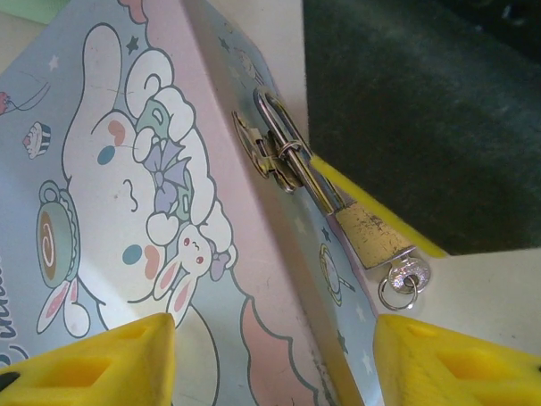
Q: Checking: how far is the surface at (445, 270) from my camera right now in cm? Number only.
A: 12.9
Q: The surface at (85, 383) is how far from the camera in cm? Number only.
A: 7.2
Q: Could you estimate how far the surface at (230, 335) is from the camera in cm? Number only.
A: 8.8
